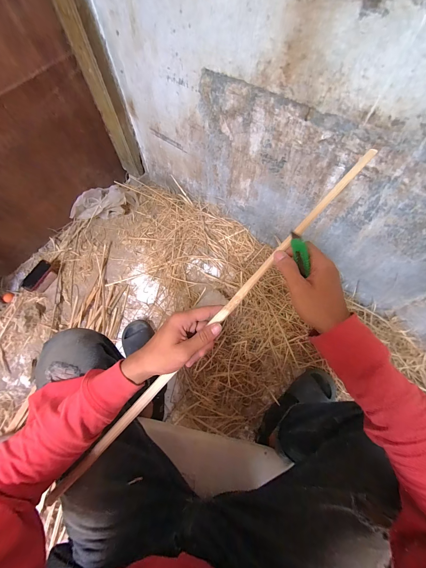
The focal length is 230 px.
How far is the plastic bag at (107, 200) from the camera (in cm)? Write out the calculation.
Opposite edges: (70, 209), (136, 197)
Real span ≈ 31.6 cm
Apparent span = sqrt((136 - 70)^2 + (209 - 197)^2) = 67 px
Depth = focal length * real span / apparent span = 230 * 31.6 / 67 = 108.5 cm
